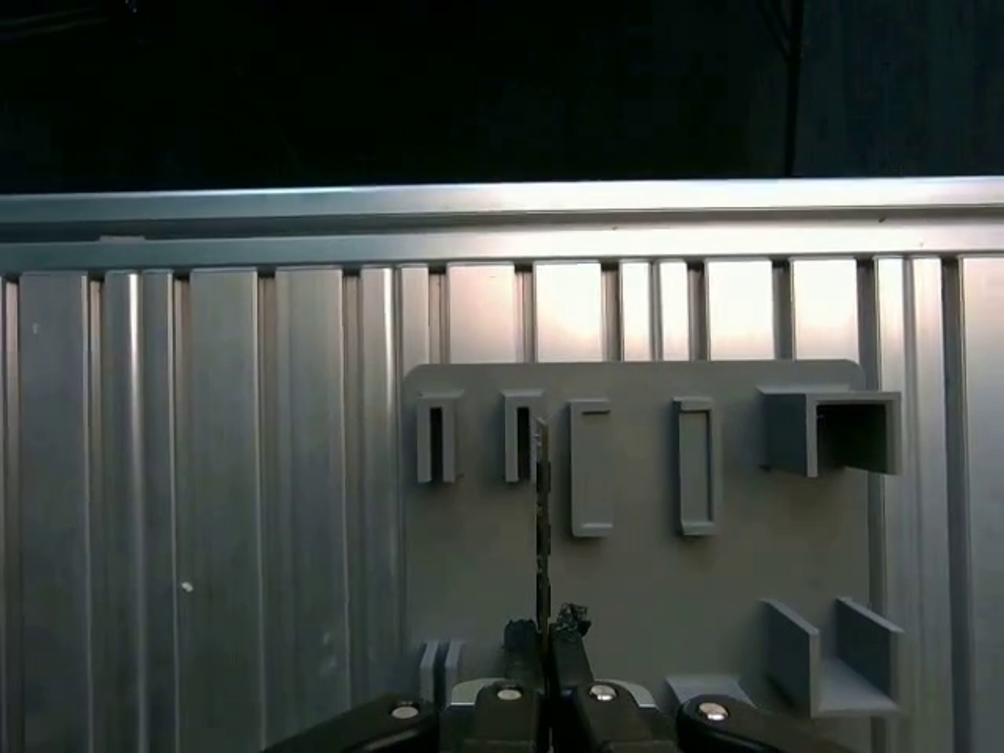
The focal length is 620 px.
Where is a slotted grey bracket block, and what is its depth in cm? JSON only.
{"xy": [855, 681], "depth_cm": 25.5}
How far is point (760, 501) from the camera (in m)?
0.278
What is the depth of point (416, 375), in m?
0.280
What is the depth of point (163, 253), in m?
0.285
